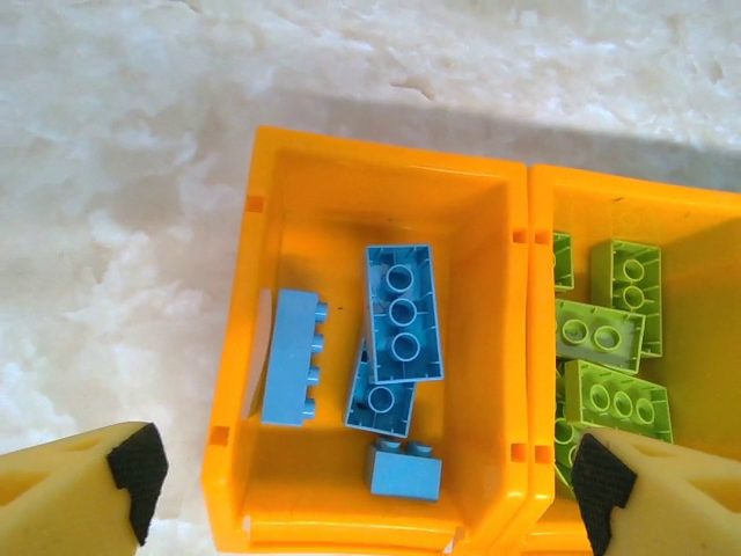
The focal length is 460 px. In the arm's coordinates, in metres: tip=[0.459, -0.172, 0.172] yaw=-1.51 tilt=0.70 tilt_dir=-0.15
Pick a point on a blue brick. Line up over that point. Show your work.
Blue brick: pixel (292, 373)
Spot straight below the gripper: (316, 412)
Error right in the image: about -0.014 m
Error up in the image: about 0.019 m
Image right, in the arm's axes = (cos(yaw), sin(yaw)) = (cos(-1.51), sin(-1.51)) = (0.061, -0.998)
Image up, in the arm's axes = (-sin(yaw), cos(yaw)) = (0.998, 0.061)
Move = error right * image right + error up * image up = -0.014 * (0.061, -0.998) + 0.019 * (0.998, 0.061) = (0.018, 0.015) m
New position = tip + move = (0.459, -0.172) + (0.018, 0.015) = (0.477, -0.157) m
Distance to move = sqrt(0.018^2 + 0.015^2) = 0.023 m
Lined up before the move (within 0.02 m)? 0.023 >= 0.02, so no
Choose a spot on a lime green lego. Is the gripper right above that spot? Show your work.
Lime green lego: pixel (626, 269)
Spot straight below the gripper: (316, 412)
Error right in the image: about 0.178 m
Error up in the image: about 0.080 m
Image right, in the arm's axes = (cos(yaw), sin(yaw)) = (cos(-1.51), sin(-1.51)) = (0.061, -0.998)
Image up, in the arm's axes = (-sin(yaw), cos(yaw)) = (0.998, 0.061)
Move = error right * image right + error up * image up = 0.178 * (0.061, -0.998) + 0.080 * (0.998, 0.061) = (0.091, -0.173) m
New position = tip + move = (0.459, -0.172) + (0.091, -0.173) = (0.550, -0.345) m
Distance to move = sqrt(0.091^2 + (-0.173)^2) = 0.195 m
Lined up (within 0.02 m)? 0.195 >= 0.02, so no
